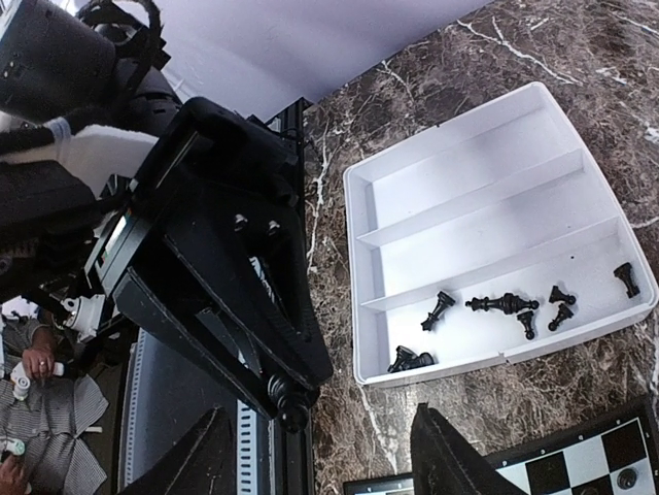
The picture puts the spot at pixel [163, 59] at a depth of 19.9 centimetres.
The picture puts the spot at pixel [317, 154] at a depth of 57.8 centimetres.
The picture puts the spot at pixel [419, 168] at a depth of 42.0 centimetres.
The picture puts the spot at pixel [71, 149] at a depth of 9.2 centimetres.
